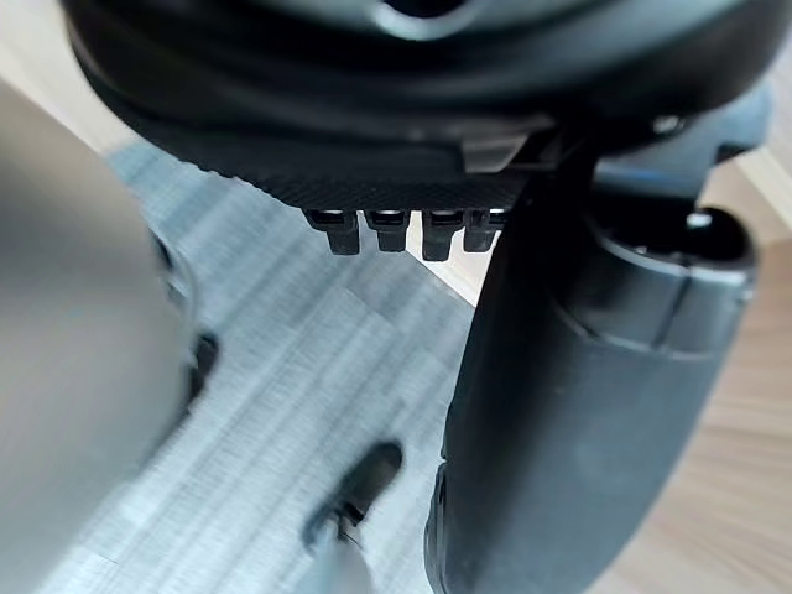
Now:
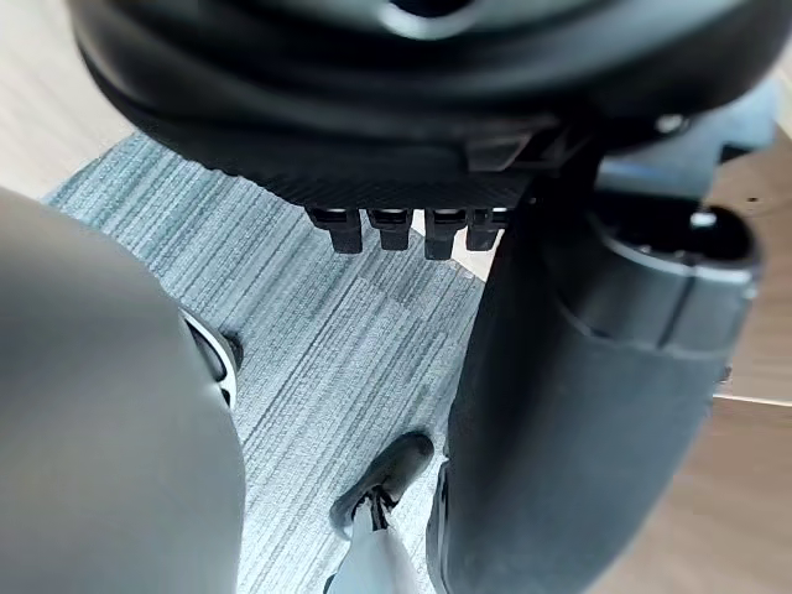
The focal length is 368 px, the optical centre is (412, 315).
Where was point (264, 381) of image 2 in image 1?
[238, 385]
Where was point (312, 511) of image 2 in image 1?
[276, 521]
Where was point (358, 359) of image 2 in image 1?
[336, 369]
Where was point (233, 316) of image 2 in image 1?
[214, 318]
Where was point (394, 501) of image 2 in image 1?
[361, 514]
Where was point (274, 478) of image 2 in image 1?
[239, 484]
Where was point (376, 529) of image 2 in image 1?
[338, 544]
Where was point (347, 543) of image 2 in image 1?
[309, 557]
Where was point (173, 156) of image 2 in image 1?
[171, 160]
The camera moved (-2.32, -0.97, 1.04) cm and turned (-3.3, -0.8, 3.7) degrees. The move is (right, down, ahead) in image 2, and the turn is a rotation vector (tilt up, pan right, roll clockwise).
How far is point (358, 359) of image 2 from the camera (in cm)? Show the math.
Same point in image 1: (336, 369)
Lens distortion: small
With the camera's turn undone = (336, 369) rotated by (3.3, 0.8, -3.7) degrees = (345, 352)
Shift in x = 345 − 358 = -13 px
Pixels from centre = 345 − 412 = -67 px
Depth = (focal length × move right − pixels from centre × move ahead) / shift = (368 × (-2.32) − (-67) × 1.04) / (-13) = (-853.76 − (-69.68)) / (-13) = -784.08 / (-13) = 60.3 cm
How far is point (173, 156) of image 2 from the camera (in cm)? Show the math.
Same point in image 1: (171, 160)
Lens distortion: small
With the camera's turn undone = (171, 160) rotated by (3.3, 0.8, -3.7) degrees = (162, 152)
Shift in x = 162 − 173 = -11 px
Pixels from centre = 162 − 412 = -250 px
Depth = (focal length × move right − pixels from centre × move ahead) / shift = (368 × (-2.32) − (-250) × 1.04) / (-11) = (-853.76 − (-260)) / (-11) = -593.76 / (-11) = 54.0 cm
